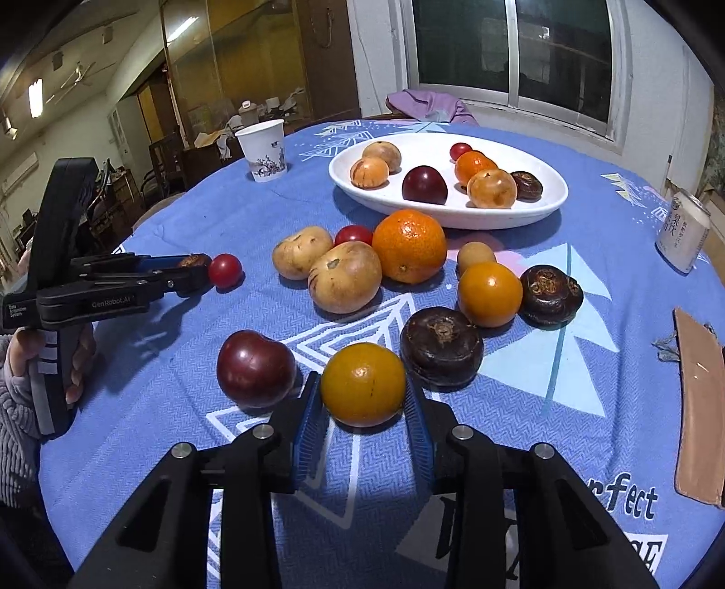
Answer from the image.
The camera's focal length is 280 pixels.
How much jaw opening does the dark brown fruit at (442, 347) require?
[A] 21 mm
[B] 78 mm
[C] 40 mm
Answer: [C] 40 mm
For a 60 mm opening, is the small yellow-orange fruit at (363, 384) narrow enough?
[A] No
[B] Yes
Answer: [B] Yes
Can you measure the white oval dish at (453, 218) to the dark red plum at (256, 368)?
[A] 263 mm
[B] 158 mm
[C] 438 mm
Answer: [B] 158 mm
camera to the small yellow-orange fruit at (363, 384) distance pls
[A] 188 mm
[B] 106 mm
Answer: [B] 106 mm
